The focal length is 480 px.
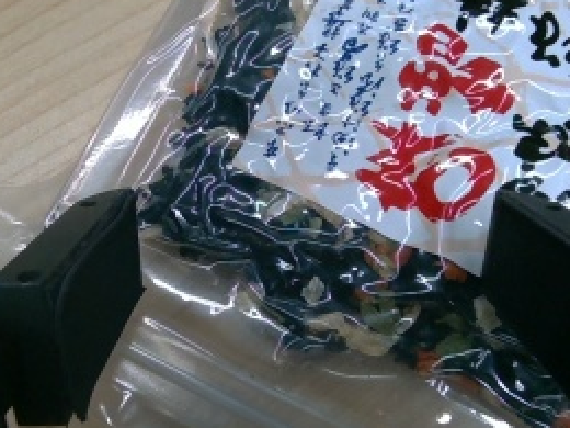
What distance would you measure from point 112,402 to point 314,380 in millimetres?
46

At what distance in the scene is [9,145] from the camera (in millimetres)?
121

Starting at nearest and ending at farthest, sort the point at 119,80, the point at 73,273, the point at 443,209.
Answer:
the point at 73,273 < the point at 443,209 < the point at 119,80

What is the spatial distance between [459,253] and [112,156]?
87mm

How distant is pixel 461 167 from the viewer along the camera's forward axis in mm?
109

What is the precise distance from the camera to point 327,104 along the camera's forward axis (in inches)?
4.46

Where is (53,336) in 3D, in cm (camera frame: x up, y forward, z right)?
(-1.6, 6.2, -3.1)

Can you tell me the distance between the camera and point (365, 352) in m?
0.111

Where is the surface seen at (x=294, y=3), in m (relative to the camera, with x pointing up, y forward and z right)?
(0.054, 0.120, 0.002)

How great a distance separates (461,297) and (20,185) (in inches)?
4.31

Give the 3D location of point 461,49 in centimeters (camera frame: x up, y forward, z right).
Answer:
(4.0, 11.6, 4.3)

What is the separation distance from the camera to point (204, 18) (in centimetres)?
12.8

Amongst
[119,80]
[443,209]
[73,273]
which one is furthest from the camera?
[119,80]

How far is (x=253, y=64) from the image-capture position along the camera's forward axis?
11.6cm

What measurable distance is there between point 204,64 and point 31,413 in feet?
0.284

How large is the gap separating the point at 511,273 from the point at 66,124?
111mm

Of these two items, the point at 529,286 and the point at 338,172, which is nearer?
the point at 529,286

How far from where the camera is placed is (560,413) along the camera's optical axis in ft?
0.311

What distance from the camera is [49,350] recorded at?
6.3 centimetres

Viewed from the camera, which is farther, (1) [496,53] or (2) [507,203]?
(1) [496,53]

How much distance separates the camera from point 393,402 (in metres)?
0.112

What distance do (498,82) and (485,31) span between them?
0.014m
